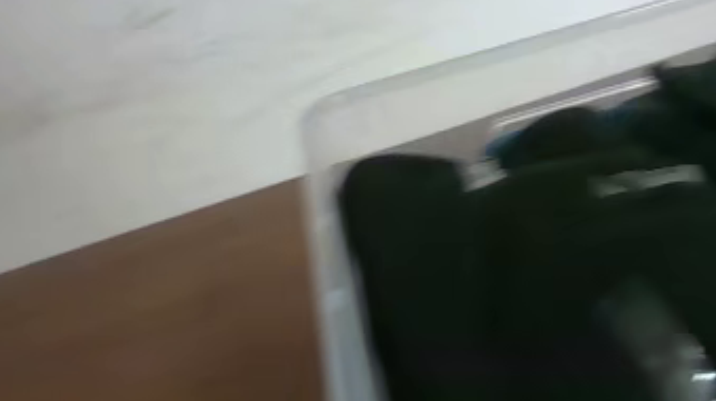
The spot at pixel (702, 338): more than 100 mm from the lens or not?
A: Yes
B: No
A
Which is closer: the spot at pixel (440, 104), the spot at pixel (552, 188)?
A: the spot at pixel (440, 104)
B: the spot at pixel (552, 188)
B
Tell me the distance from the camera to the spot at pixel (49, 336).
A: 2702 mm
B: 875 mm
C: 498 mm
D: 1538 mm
C
